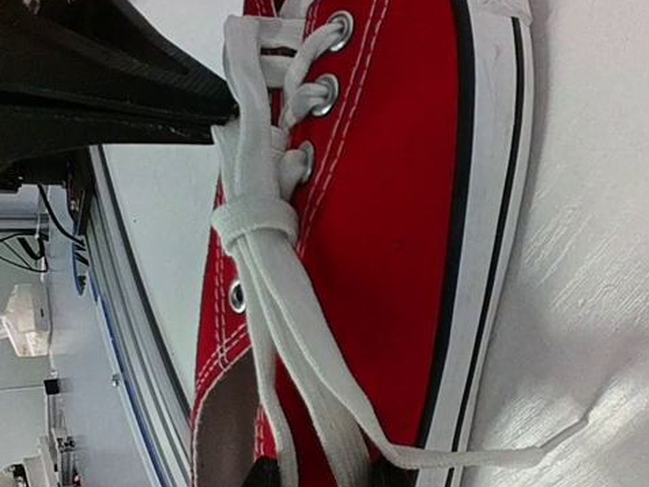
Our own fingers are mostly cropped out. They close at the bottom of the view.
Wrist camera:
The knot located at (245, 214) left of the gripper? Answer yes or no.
yes
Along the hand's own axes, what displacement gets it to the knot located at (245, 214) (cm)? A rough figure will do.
2 cm to the left, 5 cm up and 2 cm forward
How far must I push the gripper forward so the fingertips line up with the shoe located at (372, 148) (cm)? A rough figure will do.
3 cm
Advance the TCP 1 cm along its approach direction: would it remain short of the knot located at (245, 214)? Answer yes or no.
yes
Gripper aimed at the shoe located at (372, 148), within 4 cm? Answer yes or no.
no
